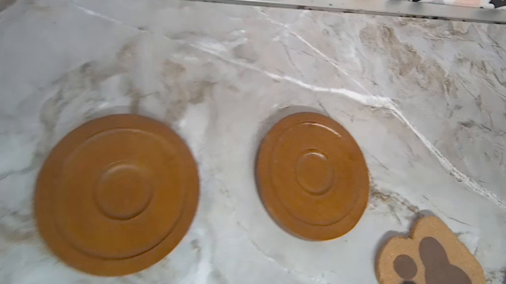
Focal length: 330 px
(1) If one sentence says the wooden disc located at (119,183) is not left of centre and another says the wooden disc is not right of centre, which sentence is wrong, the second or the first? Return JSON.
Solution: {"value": "the first"}
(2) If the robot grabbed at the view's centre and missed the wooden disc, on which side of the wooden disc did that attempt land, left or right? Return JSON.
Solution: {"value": "right"}
